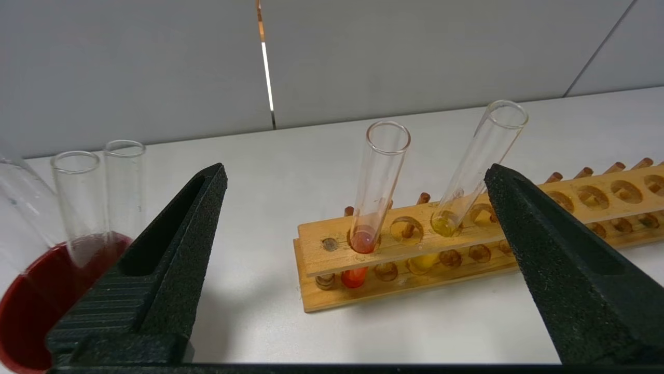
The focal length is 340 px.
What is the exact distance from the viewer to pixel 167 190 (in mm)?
350

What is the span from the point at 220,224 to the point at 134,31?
0.187 m

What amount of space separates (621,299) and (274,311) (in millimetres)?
250

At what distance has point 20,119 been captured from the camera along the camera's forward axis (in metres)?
0.334

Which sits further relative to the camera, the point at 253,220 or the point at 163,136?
the point at 163,136

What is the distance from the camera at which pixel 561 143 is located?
0.410 metres

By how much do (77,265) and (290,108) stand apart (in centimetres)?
25.4

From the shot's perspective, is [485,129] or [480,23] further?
[480,23]

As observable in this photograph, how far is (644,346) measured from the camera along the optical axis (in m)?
0.062

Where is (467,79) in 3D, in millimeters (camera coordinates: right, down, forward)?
(170, -129, 407)

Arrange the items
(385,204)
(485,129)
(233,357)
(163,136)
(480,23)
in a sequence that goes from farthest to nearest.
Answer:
(163,136)
(480,23)
(233,357)
(385,204)
(485,129)

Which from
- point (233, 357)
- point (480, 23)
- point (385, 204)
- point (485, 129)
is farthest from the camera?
point (480, 23)

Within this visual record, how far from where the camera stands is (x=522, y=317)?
0.282 m

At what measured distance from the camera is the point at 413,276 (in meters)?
0.285

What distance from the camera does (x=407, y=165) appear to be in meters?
0.381

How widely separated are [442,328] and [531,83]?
345 millimetres

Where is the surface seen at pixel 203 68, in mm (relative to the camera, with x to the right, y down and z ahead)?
(-123, -114, 328)

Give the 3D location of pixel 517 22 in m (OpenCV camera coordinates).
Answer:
(0.204, -0.174, 0.357)

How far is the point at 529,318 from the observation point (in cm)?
28.1

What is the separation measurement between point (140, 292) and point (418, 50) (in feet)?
1.185

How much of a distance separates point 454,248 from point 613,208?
5.20 inches

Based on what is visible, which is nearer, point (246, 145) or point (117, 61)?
point (117, 61)

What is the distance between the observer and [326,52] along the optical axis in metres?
0.340
